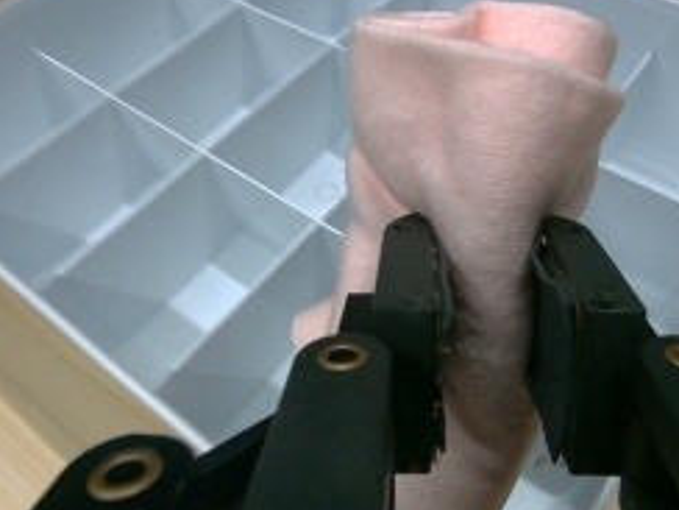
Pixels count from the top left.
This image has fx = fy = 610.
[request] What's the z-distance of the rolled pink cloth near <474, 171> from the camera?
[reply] Estimated at 3.4 inches.
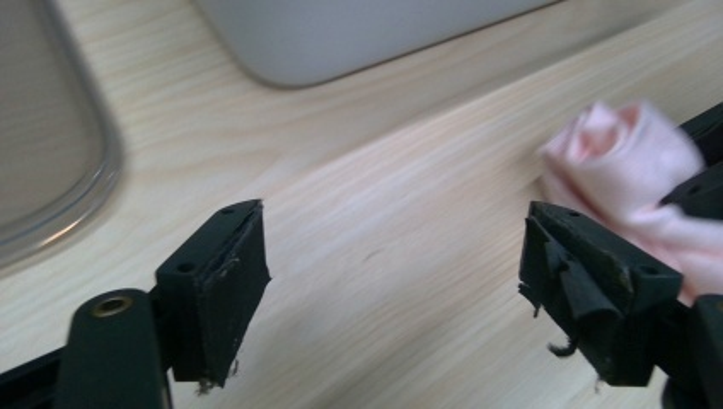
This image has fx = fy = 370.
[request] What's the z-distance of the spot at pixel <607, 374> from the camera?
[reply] Estimated at 2.7 inches.
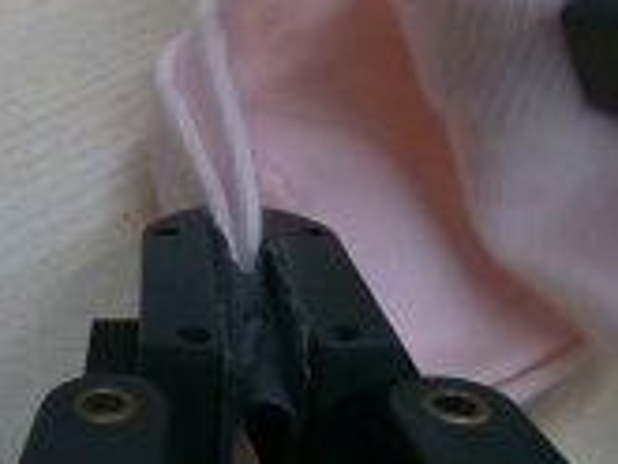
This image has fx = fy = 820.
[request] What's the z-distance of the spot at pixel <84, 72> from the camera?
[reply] Estimated at 5.2 inches.
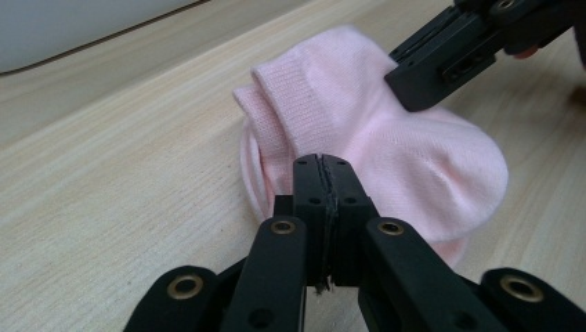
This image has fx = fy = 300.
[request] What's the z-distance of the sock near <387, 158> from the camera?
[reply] Estimated at 4.1 inches.
